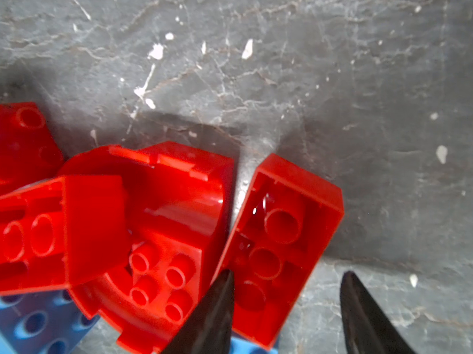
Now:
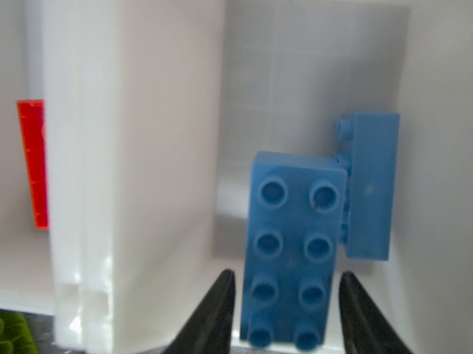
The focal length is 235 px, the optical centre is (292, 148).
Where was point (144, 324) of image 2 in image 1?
out of view
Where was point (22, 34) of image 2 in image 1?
out of view
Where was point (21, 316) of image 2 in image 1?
out of view
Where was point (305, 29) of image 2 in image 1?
out of view
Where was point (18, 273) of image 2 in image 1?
out of view
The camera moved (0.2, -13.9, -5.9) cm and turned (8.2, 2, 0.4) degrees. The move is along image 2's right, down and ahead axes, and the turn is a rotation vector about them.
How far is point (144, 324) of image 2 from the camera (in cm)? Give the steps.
Same point in image 1: out of view, so can't triangulate
Depth: about 8.0 cm
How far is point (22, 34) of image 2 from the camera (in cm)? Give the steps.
Same point in image 1: out of view, so can't triangulate
Depth: about 13.2 cm
